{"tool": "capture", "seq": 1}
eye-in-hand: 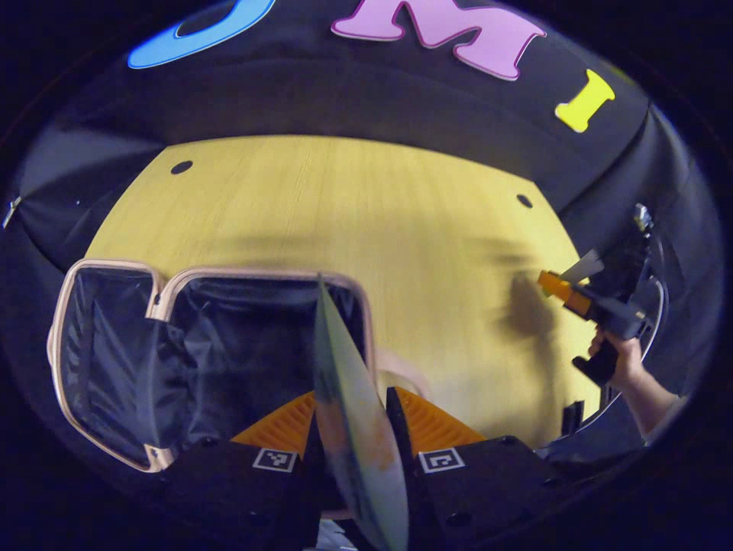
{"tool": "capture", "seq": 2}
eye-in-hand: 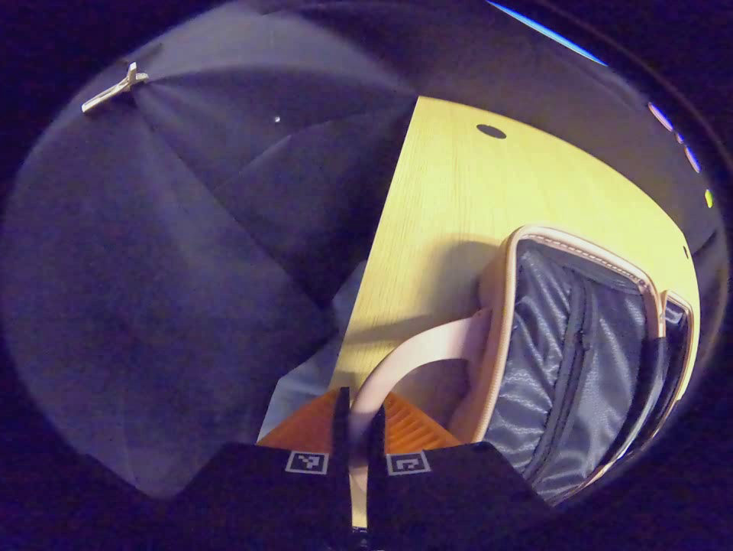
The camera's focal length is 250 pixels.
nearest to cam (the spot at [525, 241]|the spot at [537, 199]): the spot at [525, 241]
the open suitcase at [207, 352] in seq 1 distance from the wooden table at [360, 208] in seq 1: 35 cm
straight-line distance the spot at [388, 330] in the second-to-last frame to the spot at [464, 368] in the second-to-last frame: 13 cm
